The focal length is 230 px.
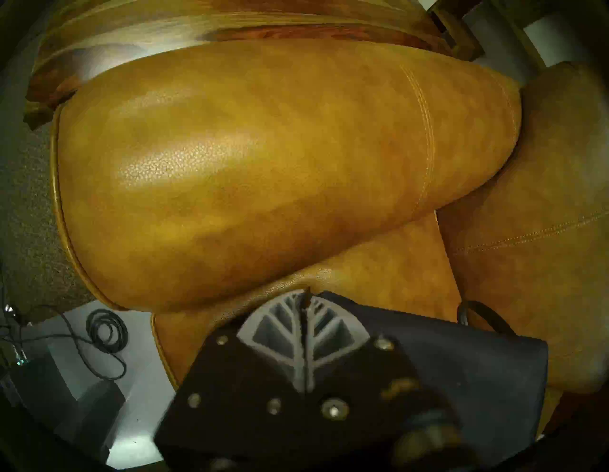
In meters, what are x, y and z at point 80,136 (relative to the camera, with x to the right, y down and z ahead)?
(-0.149, -0.064, 0.126)

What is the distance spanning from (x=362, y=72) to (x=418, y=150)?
0.100m

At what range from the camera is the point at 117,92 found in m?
0.136

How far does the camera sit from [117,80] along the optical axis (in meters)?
0.140

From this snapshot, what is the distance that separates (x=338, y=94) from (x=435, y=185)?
0.174 meters

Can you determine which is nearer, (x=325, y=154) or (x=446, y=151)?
(x=325, y=154)

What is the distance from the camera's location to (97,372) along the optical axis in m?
0.526

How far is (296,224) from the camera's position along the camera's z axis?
196mm

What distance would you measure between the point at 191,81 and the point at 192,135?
0.045m

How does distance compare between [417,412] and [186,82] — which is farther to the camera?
[186,82]

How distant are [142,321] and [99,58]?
2.099 feet

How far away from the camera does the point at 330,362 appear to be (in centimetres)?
7.0

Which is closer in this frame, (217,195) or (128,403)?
(217,195)

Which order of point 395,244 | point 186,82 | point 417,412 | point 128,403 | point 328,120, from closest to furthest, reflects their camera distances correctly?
point 417,412 < point 186,82 < point 328,120 < point 395,244 < point 128,403

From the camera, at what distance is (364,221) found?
0.243 metres

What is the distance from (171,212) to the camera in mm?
149

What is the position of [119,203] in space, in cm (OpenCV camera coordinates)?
(-11.6, -1.7, 13.4)

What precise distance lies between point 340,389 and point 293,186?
14.9 cm

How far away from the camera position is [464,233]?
449 mm

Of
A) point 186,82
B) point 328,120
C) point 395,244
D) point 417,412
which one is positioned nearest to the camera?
point 417,412

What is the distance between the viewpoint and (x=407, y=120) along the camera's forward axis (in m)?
0.228

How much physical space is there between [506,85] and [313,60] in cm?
45.3

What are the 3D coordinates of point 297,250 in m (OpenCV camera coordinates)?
(-0.004, 0.018, 0.218)
